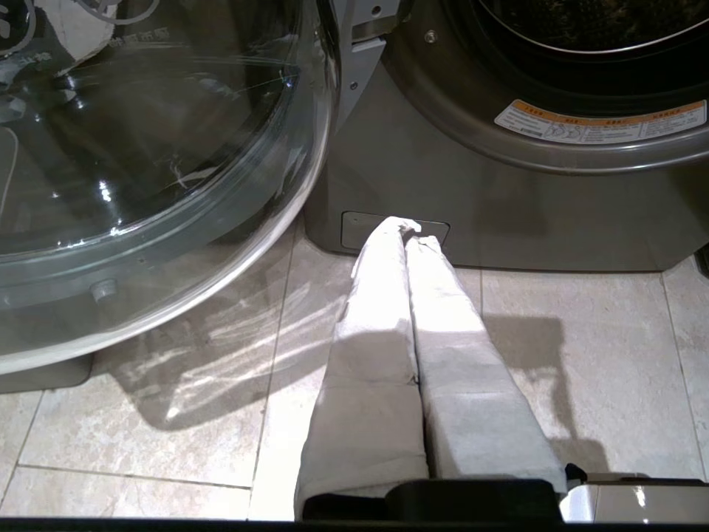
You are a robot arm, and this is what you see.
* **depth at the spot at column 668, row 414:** 739 mm
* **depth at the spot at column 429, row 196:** 653 mm
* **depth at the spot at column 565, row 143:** 581 mm
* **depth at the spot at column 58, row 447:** 675 mm
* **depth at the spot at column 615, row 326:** 805 mm
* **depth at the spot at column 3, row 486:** 650 mm
